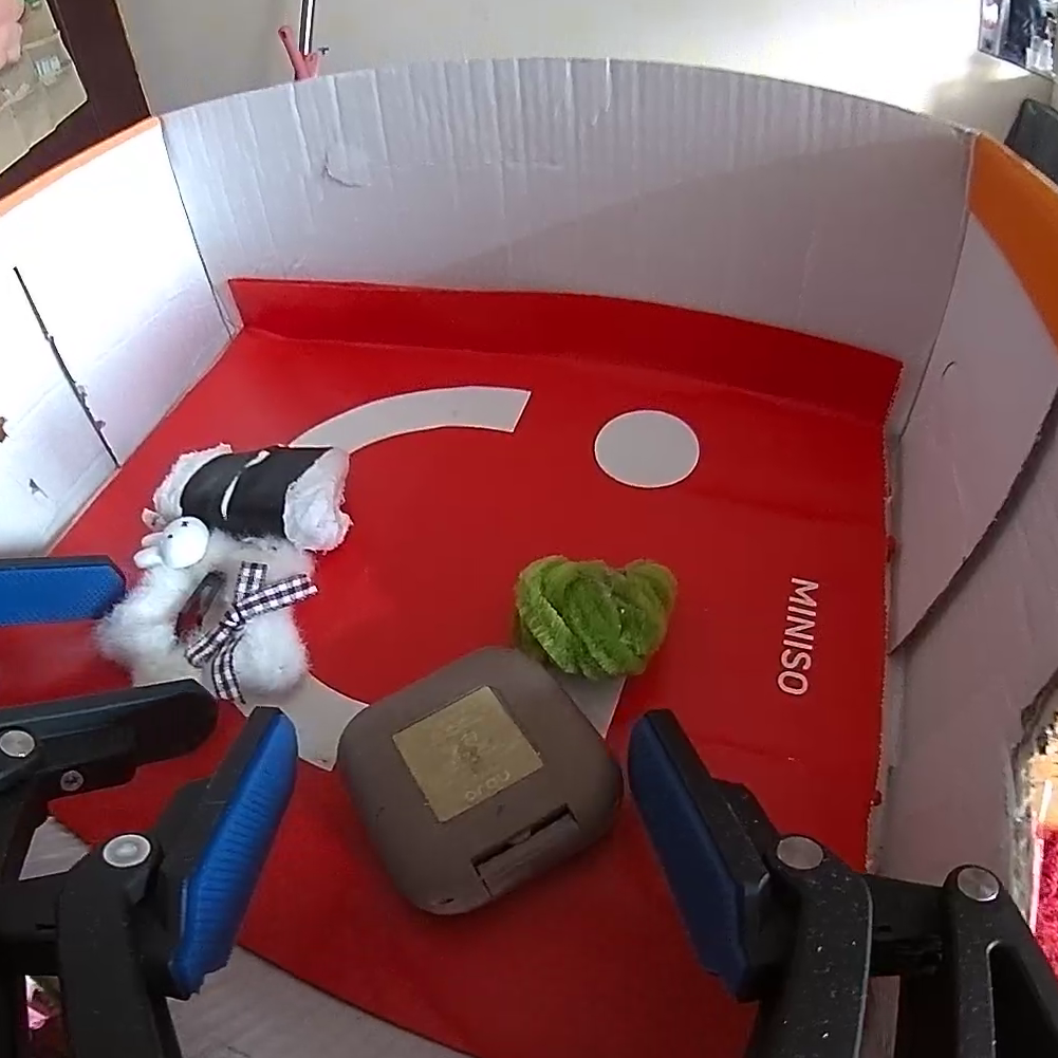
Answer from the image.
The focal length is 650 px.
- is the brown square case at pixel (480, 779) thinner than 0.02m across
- no
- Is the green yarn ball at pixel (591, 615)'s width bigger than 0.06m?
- no
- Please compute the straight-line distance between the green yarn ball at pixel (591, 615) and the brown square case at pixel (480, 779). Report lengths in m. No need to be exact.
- 0.04m
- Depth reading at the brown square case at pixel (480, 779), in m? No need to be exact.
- 0.12m
